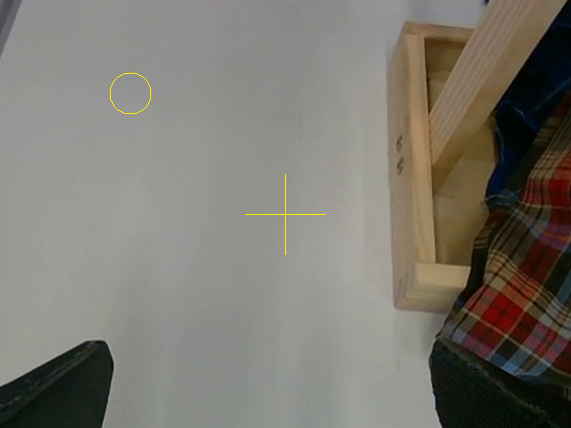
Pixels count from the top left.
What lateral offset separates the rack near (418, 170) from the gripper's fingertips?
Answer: 109 mm right
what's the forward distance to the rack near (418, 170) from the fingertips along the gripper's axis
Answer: approximately 233 mm
